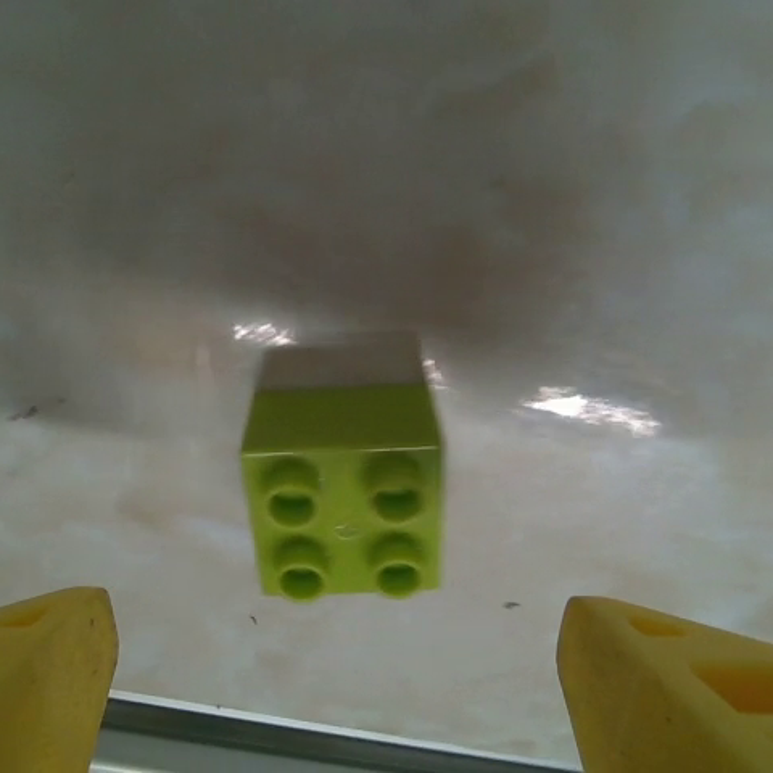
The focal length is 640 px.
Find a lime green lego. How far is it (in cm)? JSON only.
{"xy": [342, 459], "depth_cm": 9.7}
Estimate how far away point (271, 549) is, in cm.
10.6
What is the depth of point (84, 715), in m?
0.08
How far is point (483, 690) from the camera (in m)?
0.15
